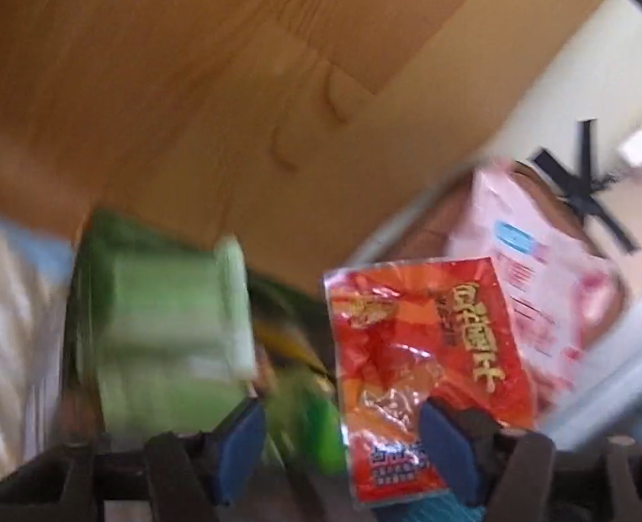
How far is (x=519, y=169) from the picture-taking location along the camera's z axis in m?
0.399

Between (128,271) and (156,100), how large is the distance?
143 mm

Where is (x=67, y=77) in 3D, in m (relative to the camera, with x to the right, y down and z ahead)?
(-0.165, -0.120, 0.276)

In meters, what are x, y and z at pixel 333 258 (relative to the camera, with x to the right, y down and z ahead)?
(0.011, -0.002, 0.431)

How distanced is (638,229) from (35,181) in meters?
0.608

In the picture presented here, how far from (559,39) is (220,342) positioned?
1.030 ft

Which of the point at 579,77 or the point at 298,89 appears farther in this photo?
the point at 579,77

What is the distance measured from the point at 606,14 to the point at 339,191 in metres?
0.273

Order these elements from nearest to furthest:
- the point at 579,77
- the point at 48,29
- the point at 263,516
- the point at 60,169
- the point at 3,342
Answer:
1. the point at 263,516
2. the point at 3,342
3. the point at 48,29
4. the point at 60,169
5. the point at 579,77

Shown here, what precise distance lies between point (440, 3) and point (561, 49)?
10.9 cm

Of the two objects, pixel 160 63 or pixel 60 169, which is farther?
pixel 60 169

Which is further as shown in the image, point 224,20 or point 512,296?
point 512,296

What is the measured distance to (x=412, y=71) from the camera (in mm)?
312

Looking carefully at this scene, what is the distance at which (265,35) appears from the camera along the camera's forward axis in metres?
0.285

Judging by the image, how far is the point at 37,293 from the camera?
0.833 feet

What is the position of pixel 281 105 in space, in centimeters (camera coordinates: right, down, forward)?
(-2.7, -10.4, 32.1)

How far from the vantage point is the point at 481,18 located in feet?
0.966

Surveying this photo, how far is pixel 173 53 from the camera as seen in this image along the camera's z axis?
0.283 m

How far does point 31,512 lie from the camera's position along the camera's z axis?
62 mm

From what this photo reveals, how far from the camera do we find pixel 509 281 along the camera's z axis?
1.217ft

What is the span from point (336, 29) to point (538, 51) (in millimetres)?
151

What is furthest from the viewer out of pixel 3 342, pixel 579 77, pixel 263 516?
pixel 579 77

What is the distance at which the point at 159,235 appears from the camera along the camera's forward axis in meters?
0.235
